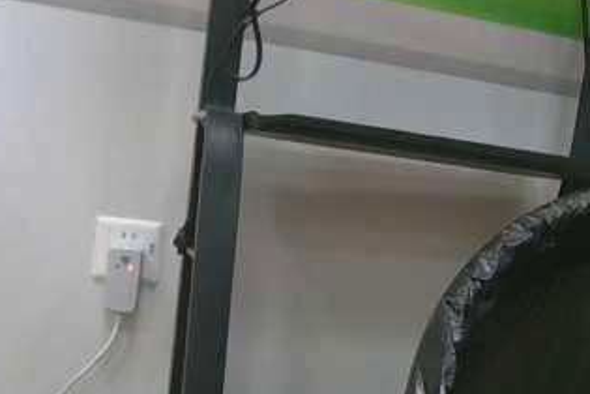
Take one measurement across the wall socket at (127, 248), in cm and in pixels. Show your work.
Real size ≈ 8.9 cm
Edge pixels: (92, 246), (161, 251)
Size in the image = √((161 − 92)² + (251 − 246)²) = 69 px
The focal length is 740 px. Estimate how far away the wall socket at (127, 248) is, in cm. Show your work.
Depth = focal length × real size / size in the image = 740 × 8.9 / 69 = 95.4 cm
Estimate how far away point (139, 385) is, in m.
1.036
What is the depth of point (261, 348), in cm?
107.4
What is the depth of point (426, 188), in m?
1.095
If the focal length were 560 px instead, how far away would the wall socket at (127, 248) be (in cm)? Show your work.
Depth = focal length × real size / size in the image = 560 × 8.9 / 69 = 72.2 cm
